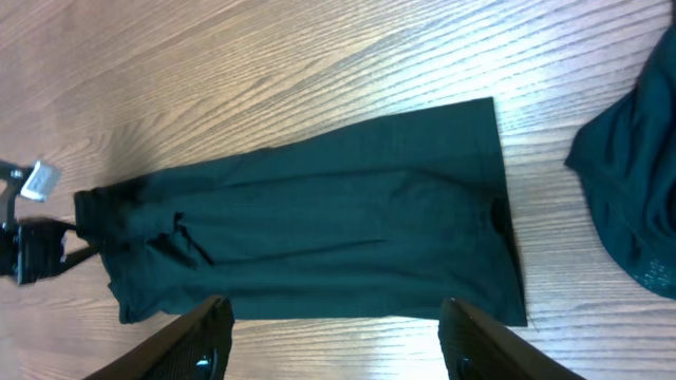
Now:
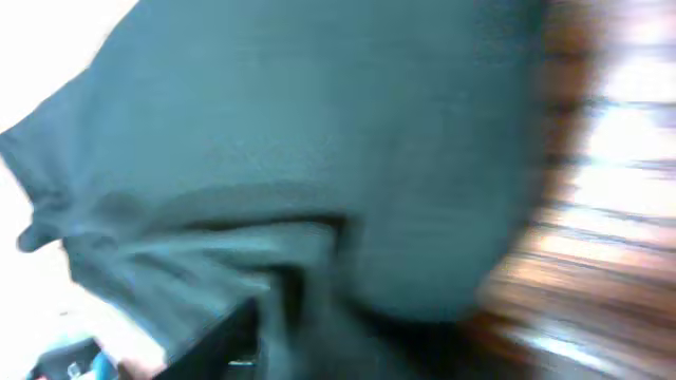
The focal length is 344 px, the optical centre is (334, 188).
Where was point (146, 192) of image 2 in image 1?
[278, 211]
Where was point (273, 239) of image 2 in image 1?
[363, 210]
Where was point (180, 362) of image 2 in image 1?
on the gripper
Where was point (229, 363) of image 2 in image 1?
on the gripper
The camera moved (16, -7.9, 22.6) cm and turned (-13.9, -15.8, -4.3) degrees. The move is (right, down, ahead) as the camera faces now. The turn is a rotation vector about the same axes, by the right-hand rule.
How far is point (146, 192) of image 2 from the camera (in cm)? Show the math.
In image 1: (278, 211)
Lens distortion: small
With the camera's turn undone = (278, 211) rotated by (13.9, 15.8, 4.3) degrees = (375, 126)
Disparity in x = 375 − 146 = 229 px
Pixels from centre = 375 − 334 = 41 px
Depth = (focal length × move right − pixels from centre × move ahead) ÷ disparity = (344 × 16 − 41 × 22.6) ÷ 229 = (5504 − 926.6) ÷ 229 = 4577.4 ÷ 229 = 20.0 cm
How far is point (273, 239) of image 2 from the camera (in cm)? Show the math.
In image 1: (363, 210)
Lens distortion: small
With the camera's turn undone = (363, 210) rotated by (13.9, 15.8, 4.3) degrees = (466, 130)
Disparity in x = 466 − 273 = 193 px
Pixels from centre = 466 − 334 = 132 px
Depth = (focal length × move right − pixels from centre × move ahead) ÷ disparity = (344 × 16 − 132 × 22.6) ÷ 193 = (5504 − 2983.2) ÷ 193 = 2520.8 ÷ 193 = 13.1 cm
